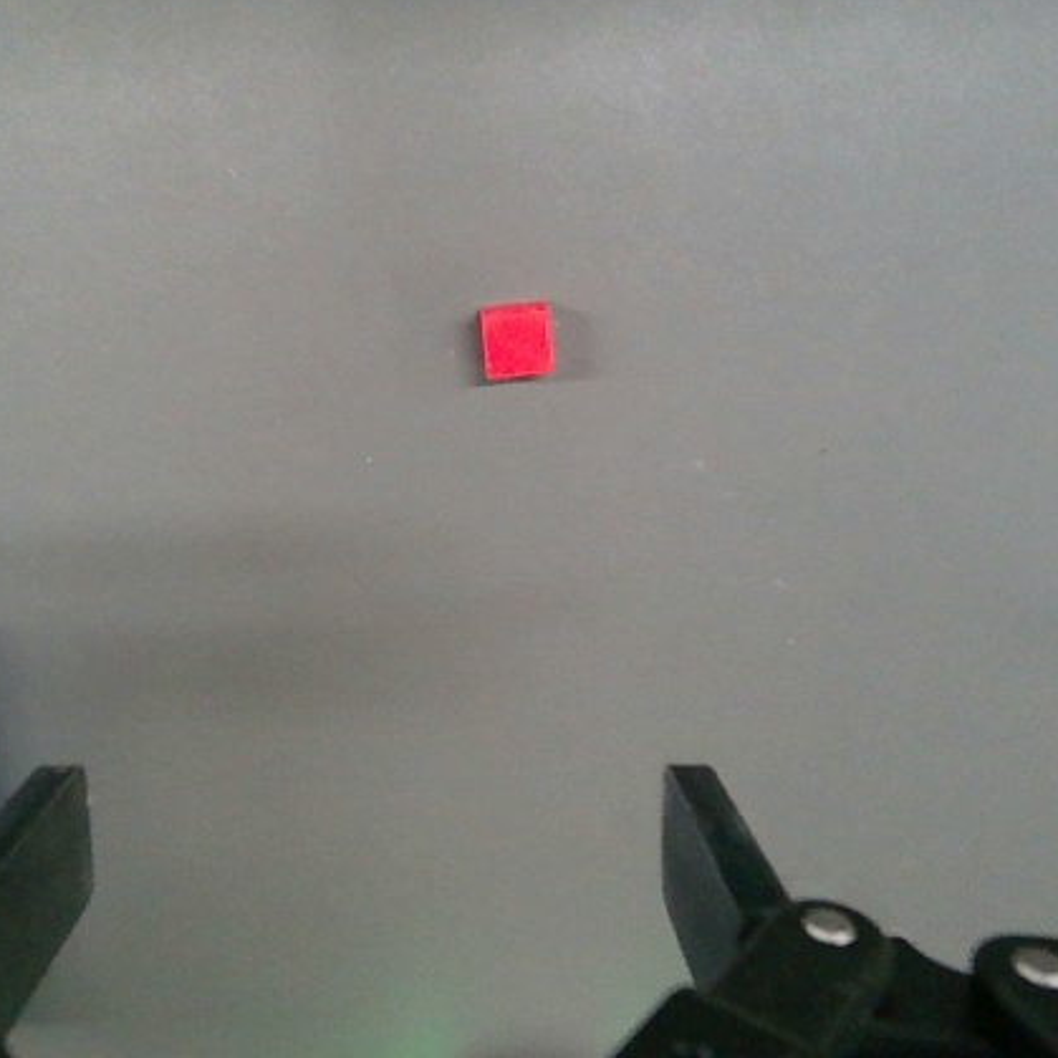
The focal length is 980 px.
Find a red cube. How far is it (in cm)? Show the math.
Pixel: (518, 332)
Opposite edges: (515, 305), (520, 378)
Size in pixels = √((520 - 515)² + (378 - 305)²) = 73 px
Physical size ≈ 3.9 cm
Depth = focal length · physical size / size in pixels = 980 · 3.9 / 73 = 52.4 cm
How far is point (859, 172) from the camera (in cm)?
51.5
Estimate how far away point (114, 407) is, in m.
0.572
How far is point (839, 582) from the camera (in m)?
0.564
